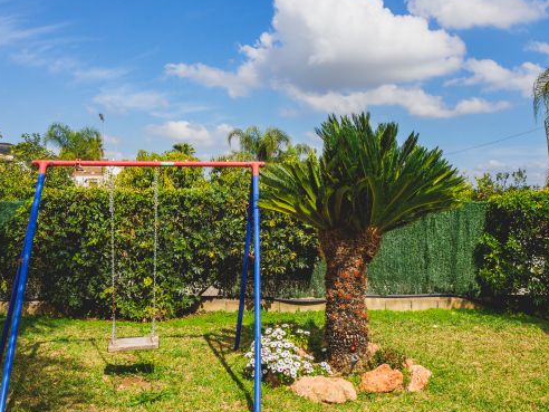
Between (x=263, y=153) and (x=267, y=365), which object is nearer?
(x=267, y=365)

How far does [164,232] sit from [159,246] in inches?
12.4

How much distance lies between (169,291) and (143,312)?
2.15ft

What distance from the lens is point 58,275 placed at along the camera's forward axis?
1029 cm

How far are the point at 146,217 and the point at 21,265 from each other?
4406mm

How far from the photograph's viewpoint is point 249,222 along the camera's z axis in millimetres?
7466

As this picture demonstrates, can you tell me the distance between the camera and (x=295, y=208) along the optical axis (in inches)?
267

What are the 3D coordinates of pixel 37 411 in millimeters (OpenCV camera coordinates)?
(-2755, 2386, 5728)

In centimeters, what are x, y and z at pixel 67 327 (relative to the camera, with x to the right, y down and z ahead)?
(-407, 239, 969)

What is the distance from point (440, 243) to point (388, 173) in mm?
5968

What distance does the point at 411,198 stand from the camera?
21.5ft

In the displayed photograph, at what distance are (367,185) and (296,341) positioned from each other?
2.75m

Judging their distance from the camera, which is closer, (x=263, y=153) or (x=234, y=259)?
(x=234, y=259)

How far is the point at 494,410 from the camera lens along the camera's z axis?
564 centimetres

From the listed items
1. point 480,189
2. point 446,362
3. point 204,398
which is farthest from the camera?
point 480,189

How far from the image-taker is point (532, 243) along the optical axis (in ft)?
34.5

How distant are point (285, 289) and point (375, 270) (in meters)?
2.21

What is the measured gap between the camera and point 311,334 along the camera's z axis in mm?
8724

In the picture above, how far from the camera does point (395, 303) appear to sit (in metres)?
11.4

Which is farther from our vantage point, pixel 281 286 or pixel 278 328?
pixel 281 286

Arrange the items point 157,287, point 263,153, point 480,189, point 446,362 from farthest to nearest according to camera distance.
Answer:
point 263,153, point 480,189, point 157,287, point 446,362

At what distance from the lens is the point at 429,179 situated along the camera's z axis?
255 inches

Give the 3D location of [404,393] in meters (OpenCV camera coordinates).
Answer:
(1.65, 2.38, 6.18)
